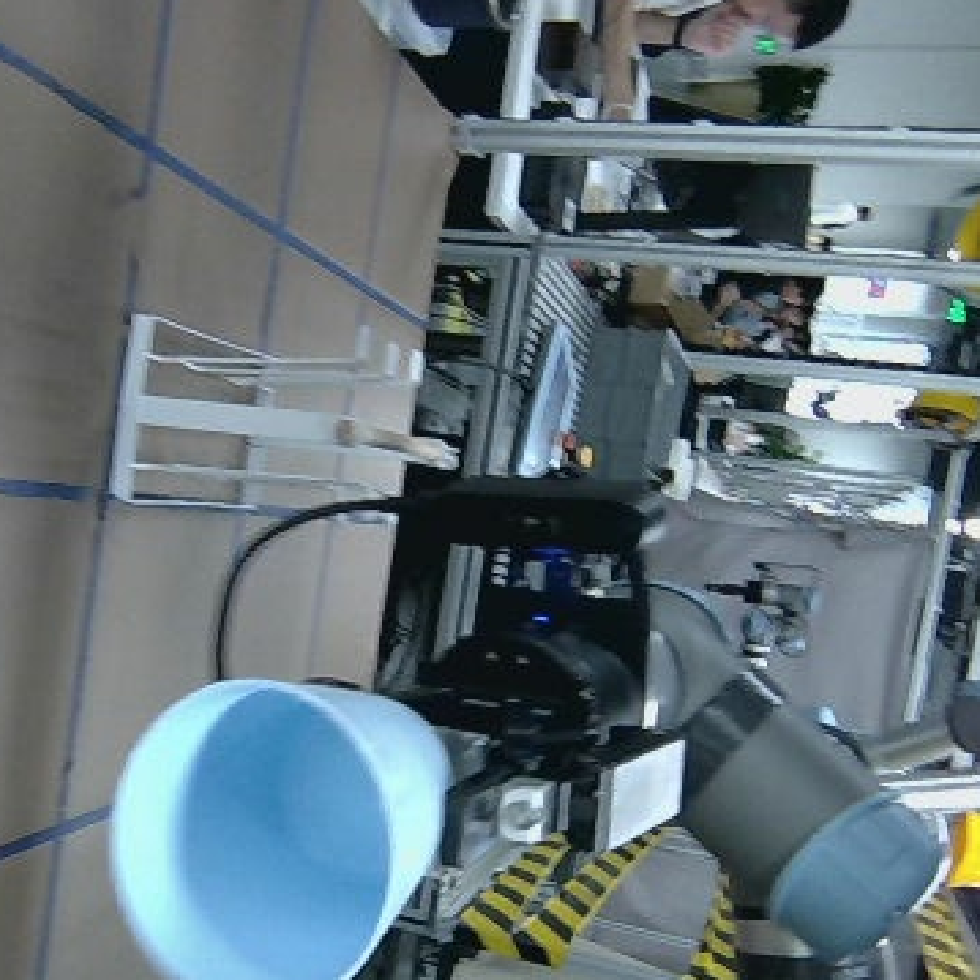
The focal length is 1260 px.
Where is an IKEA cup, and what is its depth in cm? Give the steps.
Position in the image: (277, 817)
Edges: (114, 821), (424, 873)
Size in pixels = √((424 - 114)² + (873 - 821)²) = 314 px
Real size ≈ 8.0 cm
Distance from the camera = focal length · real size / size in pixels = 1260 · 8.0 / 314 = 32.1 cm
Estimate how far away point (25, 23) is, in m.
0.71
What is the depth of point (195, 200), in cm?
93.2
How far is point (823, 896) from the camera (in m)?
0.51
